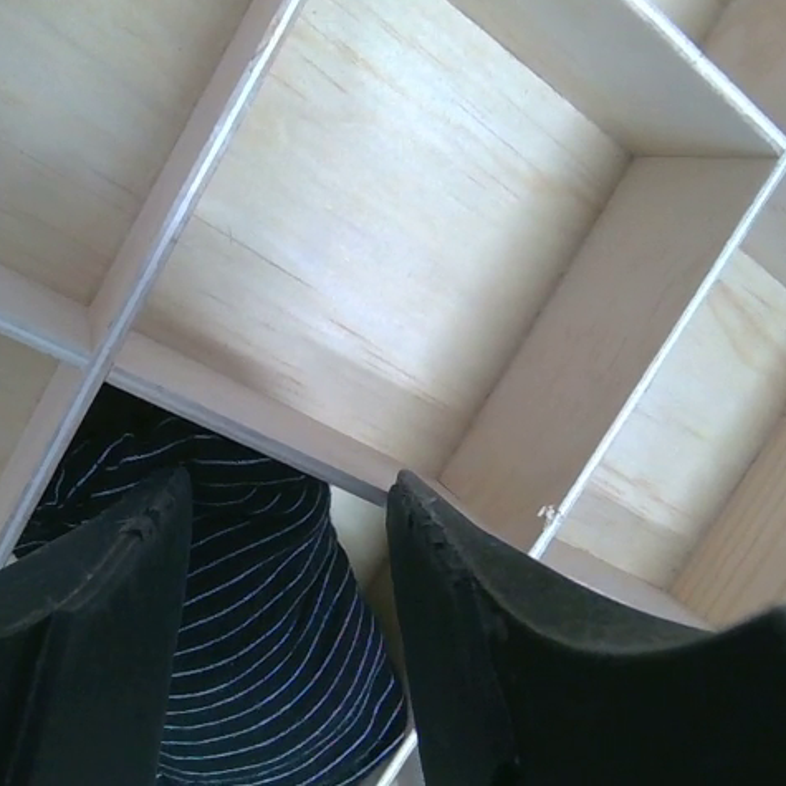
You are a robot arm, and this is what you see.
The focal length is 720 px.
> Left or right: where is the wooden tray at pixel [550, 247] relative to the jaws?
Right
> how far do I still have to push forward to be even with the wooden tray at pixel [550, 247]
7.5 centimeters
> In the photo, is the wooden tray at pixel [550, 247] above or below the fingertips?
Above
